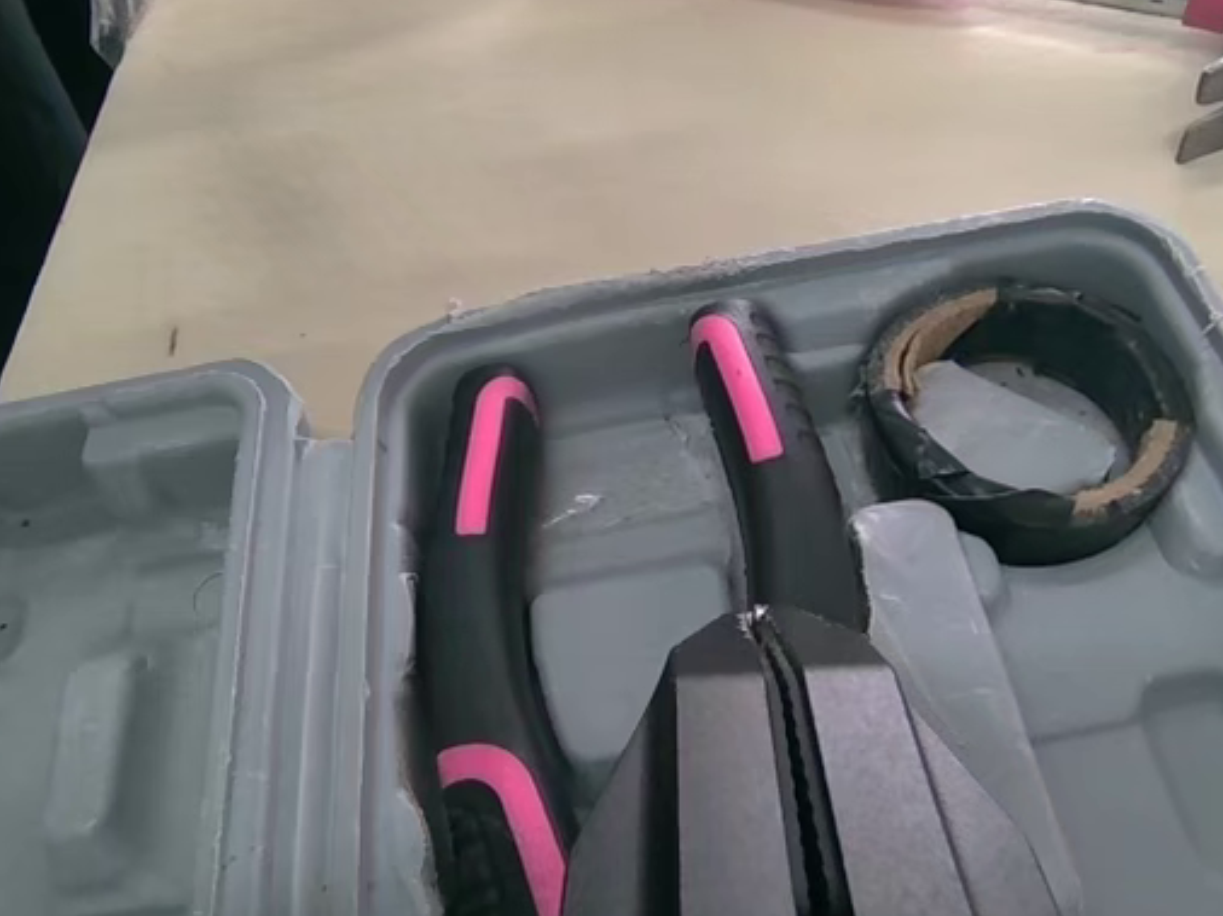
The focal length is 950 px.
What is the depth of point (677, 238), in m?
0.18
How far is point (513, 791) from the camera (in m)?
0.11
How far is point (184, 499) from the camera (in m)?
0.15
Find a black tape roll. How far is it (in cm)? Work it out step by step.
Pixel: (1086, 344)
Edge pixels: (898, 319), (1157, 502)
Apparent size = sqrt((1157 - 898)^2 + (502 - 319)^2) = 317 px
Actual size ≈ 4.4 cm
Depth = focal length * actual size / apparent size = 950 * 4.4 / 317 = 13.2 cm
